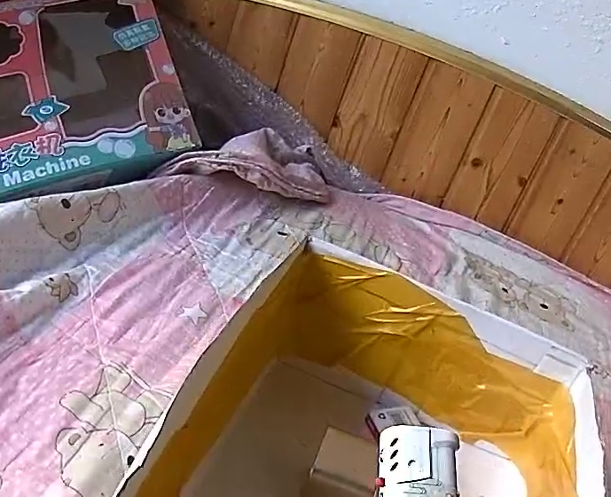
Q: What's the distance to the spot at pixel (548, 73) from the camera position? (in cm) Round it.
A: 63 cm.
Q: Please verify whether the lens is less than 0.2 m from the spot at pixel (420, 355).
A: No.
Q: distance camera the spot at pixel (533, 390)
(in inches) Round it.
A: 15 in.
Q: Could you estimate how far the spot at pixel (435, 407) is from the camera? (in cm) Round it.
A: 41 cm.
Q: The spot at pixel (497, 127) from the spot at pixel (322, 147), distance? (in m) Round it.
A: 0.24 m.
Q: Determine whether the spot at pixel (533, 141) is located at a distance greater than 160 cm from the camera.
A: No.
